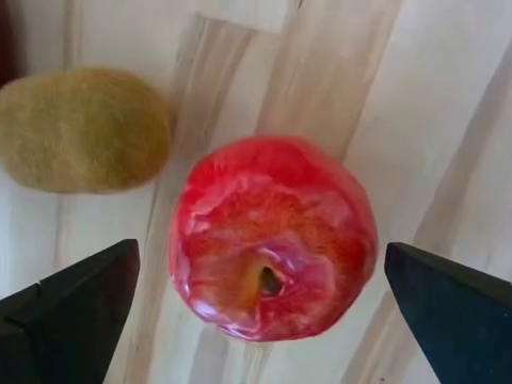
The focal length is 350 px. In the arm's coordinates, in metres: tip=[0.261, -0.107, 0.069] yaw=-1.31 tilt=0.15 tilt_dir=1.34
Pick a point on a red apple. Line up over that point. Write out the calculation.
Red apple: at (273, 235)
Going straight down, the gripper lands at: (264, 255)
Gap right in the image ~ 0.003 m
Gap up in the image ~ 0.007 m
Image right, in the arm's axes = (cos(yaw), sin(yaw)) = (cos(-1.31), sin(-1.31)) = (0.258, -0.966)
Image up, in the arm's axes = (-sin(yaw), cos(yaw)) = (0.966, 0.258)
Move = gap right * image right + gap up * image up = 0.003 * (0.258, -0.966) + 0.007 * (0.966, 0.258) = (0.008, -0.001) m
Goal = tip + move = (0.261, -0.107) + (0.008, -0.001) = (0.269, -0.108) m
Distance to move = sqrt(0.008**2 + (-0.001)**2) = 0.008 m
Lined up before moving (within 0.02 m)? 0.008 < 0.02, so yes
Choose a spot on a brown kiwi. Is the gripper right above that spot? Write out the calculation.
Brown kiwi: at (79, 127)
Going straight down, the gripper lands at: (264, 255)
Gap right in the image ~ -0.069 m
Gap up in the image ~ 0.038 m
Image right, in the arm's axes = (cos(yaw), sin(yaw)) = (cos(-1.31), sin(-1.31)) = (0.258, -0.966)
Image up, in the arm's axes = (-sin(yaw), cos(yaw)) = (0.966, 0.258)
Move = gap right * image right + gap up * image up = -0.069 * (0.258, -0.966) + 0.038 * (0.966, 0.258) = (0.019, 0.076) m
Goal = tip + move = (0.261, -0.107) + (0.019, 0.076) = (0.280, -0.031) m
Distance to move = sqrt(0.019**2 + 0.076**2) = 0.078 m
Lined up (within 0.02 m)? 0.078 >= 0.02, so no
